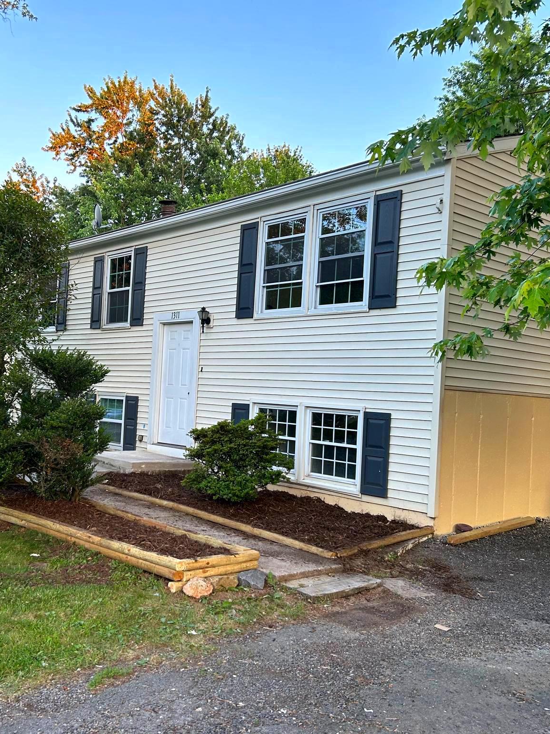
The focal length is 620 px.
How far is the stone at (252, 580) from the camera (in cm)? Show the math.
Opposite edges: (237, 577), (267, 577)
Physical size: about 25.3 cm
Apparent size = 267 - 237 = 30 px
Depth = focal length * physical size / apparent size = 620 * 25.3 / 30 = 522.9 cm
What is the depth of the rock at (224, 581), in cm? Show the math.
Opposite edges: (208, 580), (237, 577)
Physical size: about 24.1 cm
Apparent size = sqrt((237 - 208)^2 + (580 - 577)^2) = 29 px
Depth = focal length * physical size / apparent size = 620 * 24.1 / 29 = 515.2 cm
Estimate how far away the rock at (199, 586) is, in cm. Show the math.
Opposite edges: (181, 588), (213, 588)
Physical size: about 24.9 cm
Apparent size = 213 - 181 = 32 px
Depth = focal length * physical size / apparent size = 620 * 24.9 / 32 = 482.4 cm
